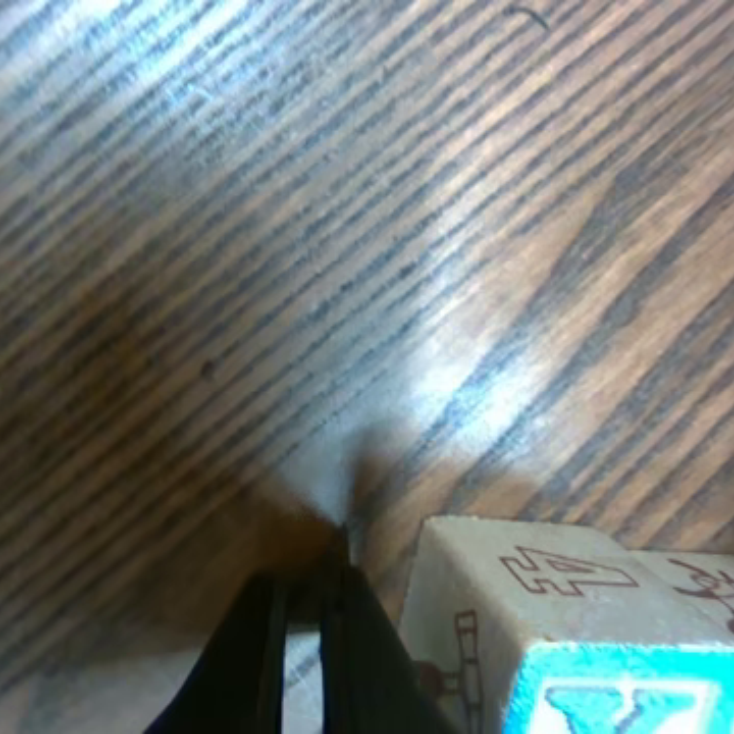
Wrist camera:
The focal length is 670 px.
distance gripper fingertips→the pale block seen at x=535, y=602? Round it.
4 cm
